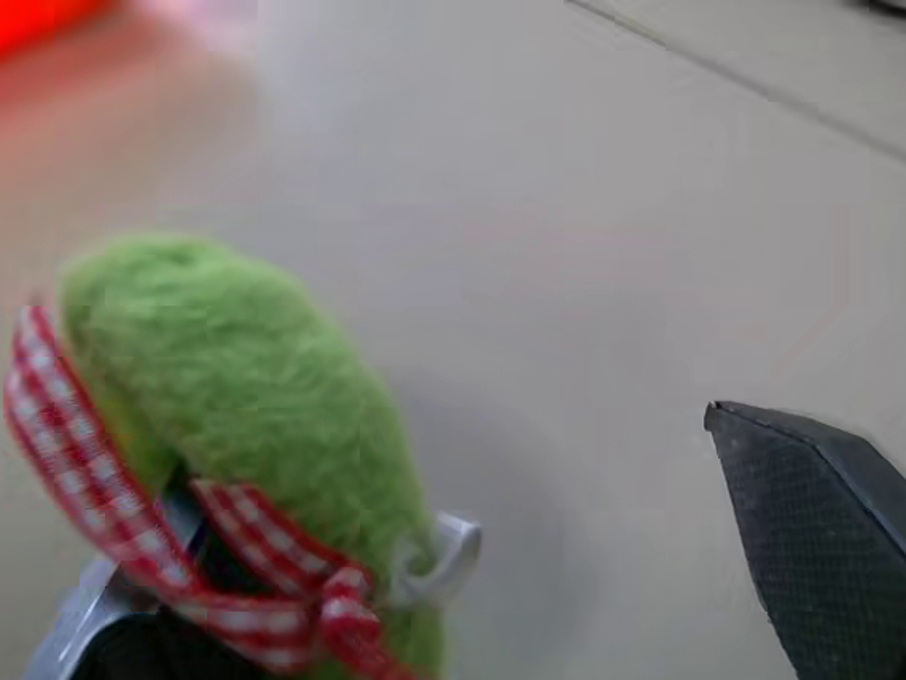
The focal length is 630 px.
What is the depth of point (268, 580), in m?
0.067
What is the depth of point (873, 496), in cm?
6.4
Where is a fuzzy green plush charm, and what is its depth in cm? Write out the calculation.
Pixel: (195, 359)
Edge pixels: (141, 584), (393, 405)
Size in pixels = √((393 - 141)² + (584 - 405)²) = 309 px
Actual size ≈ 3.7 cm
Distance = focal length × actual size / size in pixels = 630 × 3.7 / 309 = 7.5 cm
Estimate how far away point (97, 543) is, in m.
0.063
